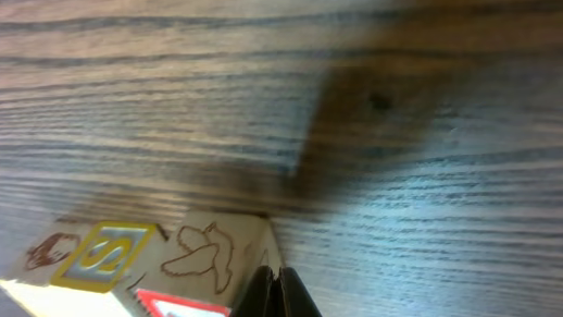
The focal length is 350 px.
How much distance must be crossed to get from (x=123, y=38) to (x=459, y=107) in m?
0.075

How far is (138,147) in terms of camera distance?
0.341 feet

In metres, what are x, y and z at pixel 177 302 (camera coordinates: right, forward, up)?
(-0.027, 0.092, -0.038)

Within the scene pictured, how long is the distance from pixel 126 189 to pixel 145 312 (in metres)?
0.042

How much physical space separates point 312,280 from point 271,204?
1.42 inches

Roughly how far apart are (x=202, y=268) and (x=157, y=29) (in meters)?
0.062

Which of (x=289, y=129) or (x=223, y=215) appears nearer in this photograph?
(x=289, y=129)

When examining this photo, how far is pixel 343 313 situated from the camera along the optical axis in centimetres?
12.7

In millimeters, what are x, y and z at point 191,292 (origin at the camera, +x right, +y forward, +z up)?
(-23, 90, -34)

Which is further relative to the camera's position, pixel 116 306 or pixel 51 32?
pixel 116 306

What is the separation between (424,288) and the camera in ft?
0.345

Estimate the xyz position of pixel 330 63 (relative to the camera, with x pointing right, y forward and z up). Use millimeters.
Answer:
(10, 71, 19)

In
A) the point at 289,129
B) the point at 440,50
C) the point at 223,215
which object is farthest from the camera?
the point at 223,215

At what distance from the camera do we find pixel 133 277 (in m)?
0.115

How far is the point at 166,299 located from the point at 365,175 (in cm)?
6.1

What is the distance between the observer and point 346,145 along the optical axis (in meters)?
0.082

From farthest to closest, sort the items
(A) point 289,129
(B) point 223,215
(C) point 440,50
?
1. (B) point 223,215
2. (A) point 289,129
3. (C) point 440,50

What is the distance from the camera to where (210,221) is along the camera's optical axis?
0.359ft

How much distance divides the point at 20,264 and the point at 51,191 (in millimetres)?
30

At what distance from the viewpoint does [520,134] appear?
68 millimetres

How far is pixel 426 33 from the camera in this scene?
0.204 ft

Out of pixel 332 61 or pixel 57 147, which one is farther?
pixel 57 147

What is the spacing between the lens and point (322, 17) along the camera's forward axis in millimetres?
66
